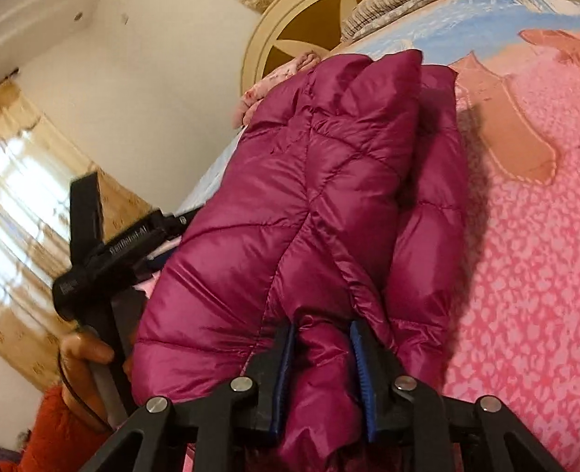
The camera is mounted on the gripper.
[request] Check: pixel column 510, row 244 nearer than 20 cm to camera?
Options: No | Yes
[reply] Yes
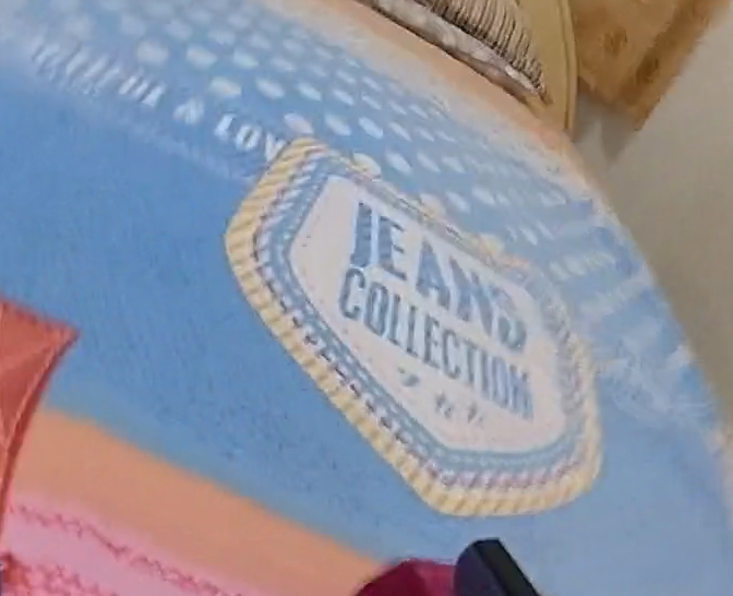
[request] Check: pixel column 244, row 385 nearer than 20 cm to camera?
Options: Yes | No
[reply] No
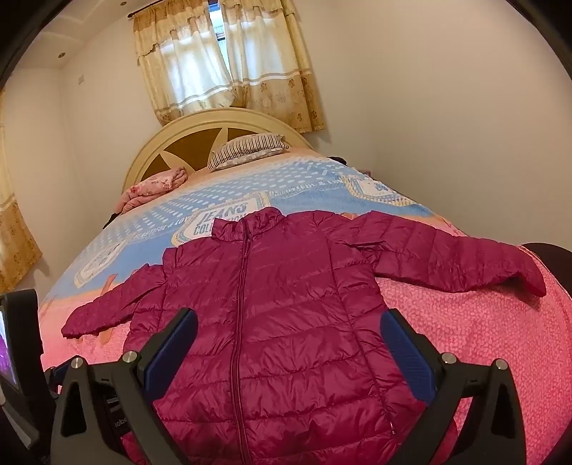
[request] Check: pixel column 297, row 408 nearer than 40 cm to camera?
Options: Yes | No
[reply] Yes
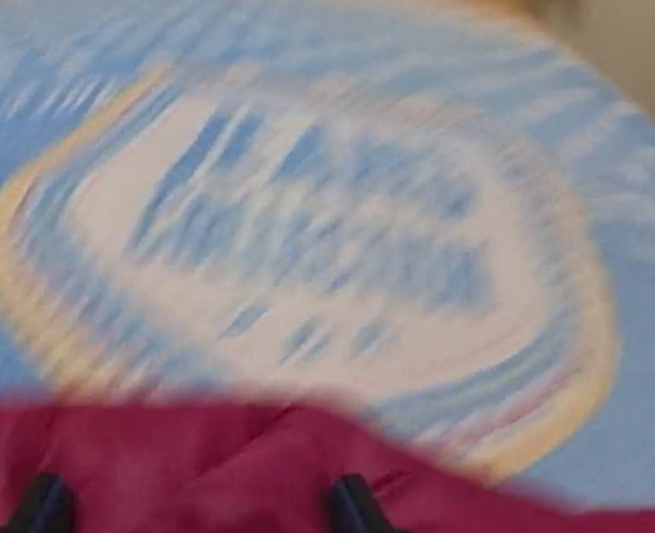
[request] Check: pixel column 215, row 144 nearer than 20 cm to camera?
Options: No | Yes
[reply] No
